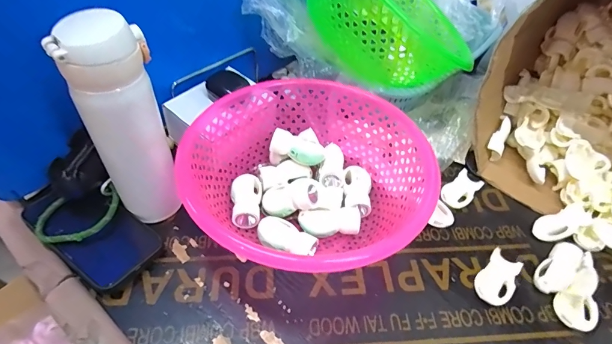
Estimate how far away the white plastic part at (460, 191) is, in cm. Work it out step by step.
Edges: (467, 169), (443, 201)
True span ≈ 5.1 cm
Span in pixels = sqrt((467 - 443)^2 + (201 - 169)^2) = 40 px
Focal length ≈ 370 px
Depth = focal length * true span / span in pixels = 370 * 5.1 / 40 = 47.2 cm
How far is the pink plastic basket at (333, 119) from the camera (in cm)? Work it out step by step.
Edges: (173, 172), (440, 172)
True span ≈ 30.6 cm
Span in pixels = 440 - 173 = 267 px
Depth = focal length * true span / span in pixels = 370 * 30.6 / 267 = 42.4 cm
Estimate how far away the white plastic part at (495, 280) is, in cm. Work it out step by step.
Edges: (519, 262), (490, 305)
True span ≈ 5.5 cm
Span in pixels = sqrt((519 - 490)^2 + (305 - 262)^2) = 52 px
Depth = focal length * true span / span in pixels = 370 * 5.5 / 52 = 39.1 cm
